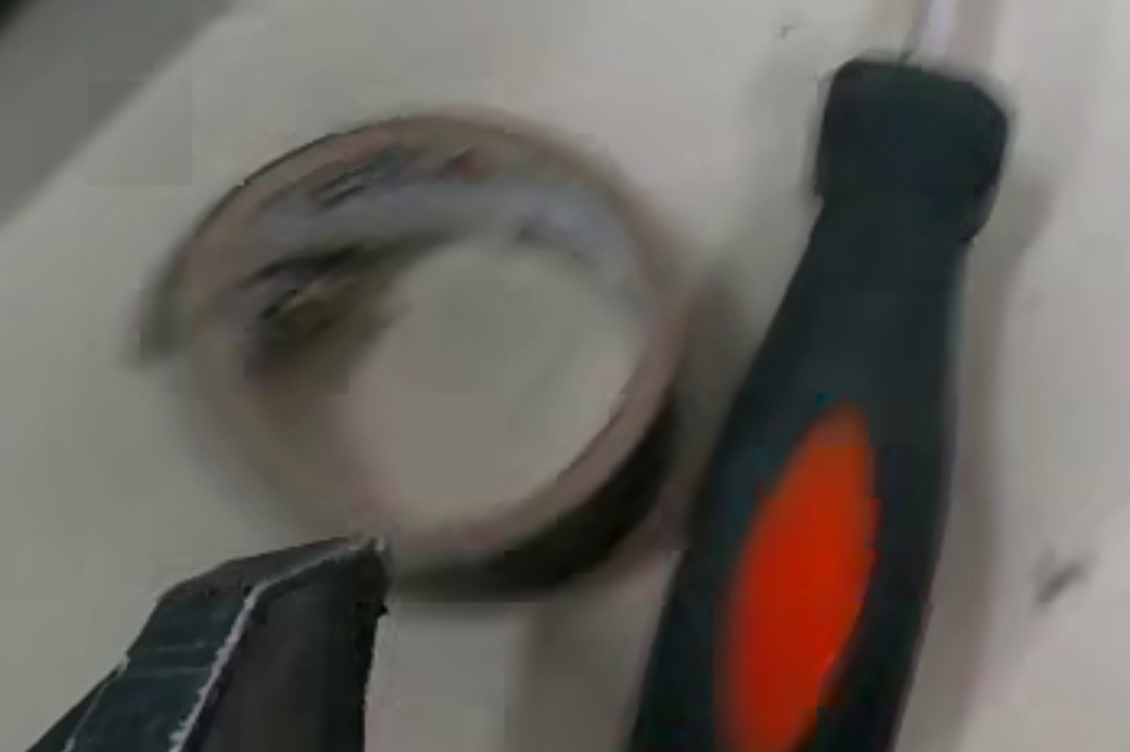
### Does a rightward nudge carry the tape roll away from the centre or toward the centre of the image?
Toward the centre

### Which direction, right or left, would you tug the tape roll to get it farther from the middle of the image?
Left

